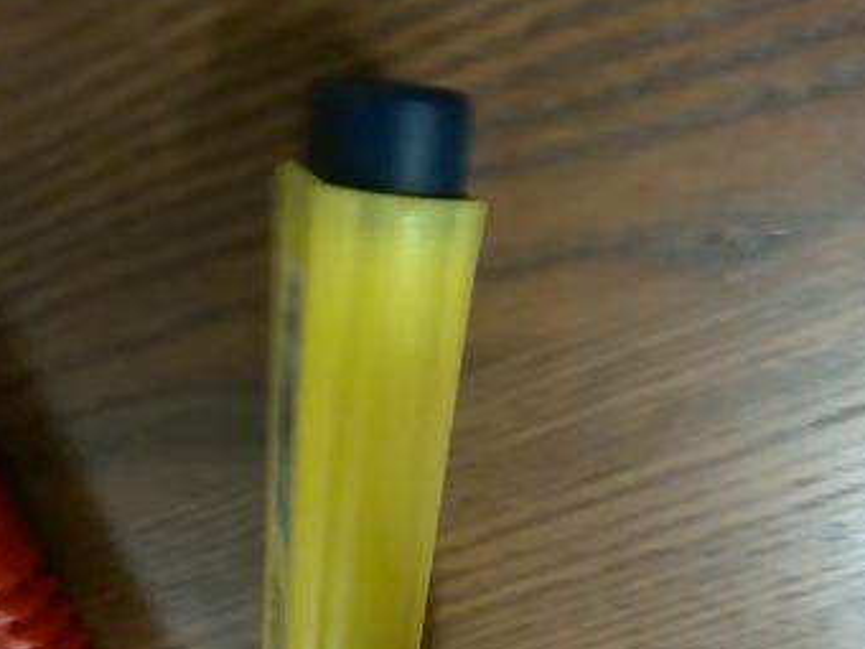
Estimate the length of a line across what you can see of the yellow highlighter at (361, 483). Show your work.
Actual size ≈ 1.9 cm
Opposite edges: (270, 481), (440, 486)
Apparent size = √((440 − 270)² + (486 − 481)²) = 170 px
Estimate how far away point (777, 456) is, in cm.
9.7
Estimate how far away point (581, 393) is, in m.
0.095
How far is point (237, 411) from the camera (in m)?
0.097
